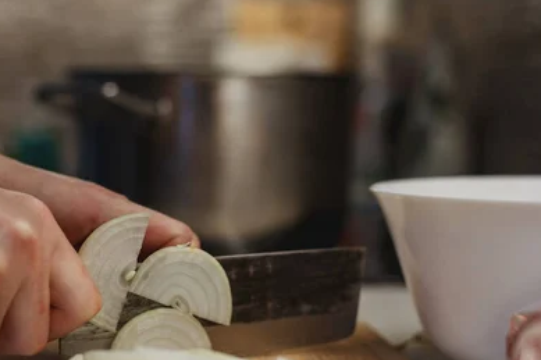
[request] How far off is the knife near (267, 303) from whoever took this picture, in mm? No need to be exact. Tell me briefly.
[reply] About 755 millimetres from the camera.
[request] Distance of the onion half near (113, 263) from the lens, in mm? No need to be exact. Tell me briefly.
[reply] Depth: 719 millimetres.
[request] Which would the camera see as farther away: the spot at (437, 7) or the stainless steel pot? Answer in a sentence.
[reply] The spot at (437, 7) is the more distant one.
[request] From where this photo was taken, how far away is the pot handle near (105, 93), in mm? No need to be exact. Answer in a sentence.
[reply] That's 993 millimetres.
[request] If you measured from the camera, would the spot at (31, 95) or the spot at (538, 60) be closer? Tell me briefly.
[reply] the spot at (538, 60)
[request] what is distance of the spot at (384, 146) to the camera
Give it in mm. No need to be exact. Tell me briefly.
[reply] Close to 1316 millimetres.
